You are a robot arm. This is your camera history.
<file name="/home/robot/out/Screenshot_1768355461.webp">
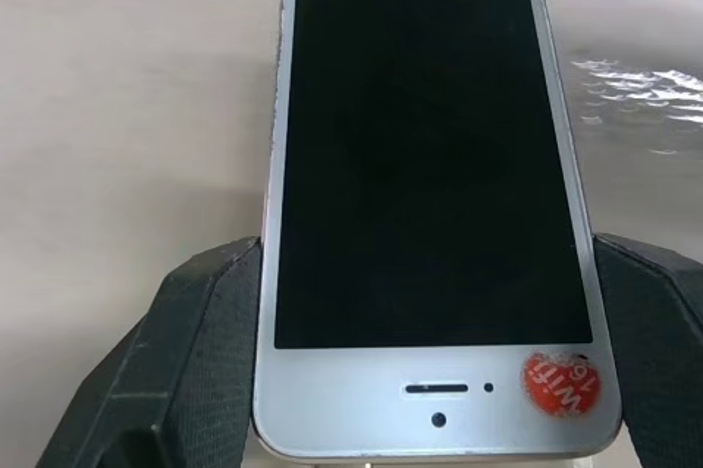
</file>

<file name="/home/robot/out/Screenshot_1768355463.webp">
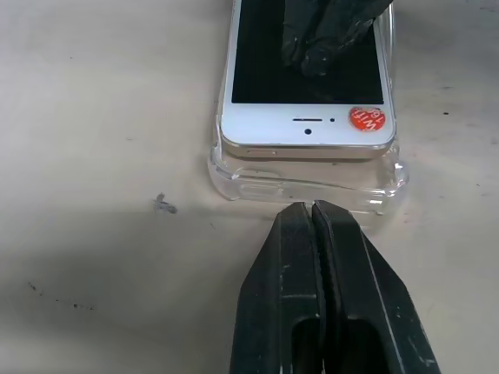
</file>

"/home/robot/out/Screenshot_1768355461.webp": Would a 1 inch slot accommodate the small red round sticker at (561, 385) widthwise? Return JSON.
{"result": true}
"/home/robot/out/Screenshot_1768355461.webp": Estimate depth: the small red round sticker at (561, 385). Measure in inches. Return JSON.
{"result_in": 3.6}
